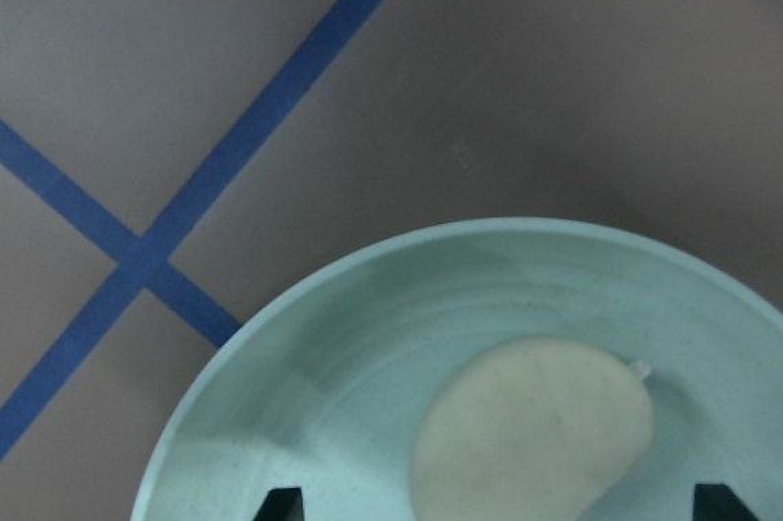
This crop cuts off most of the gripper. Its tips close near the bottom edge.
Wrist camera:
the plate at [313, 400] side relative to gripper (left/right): left
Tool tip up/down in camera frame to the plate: up
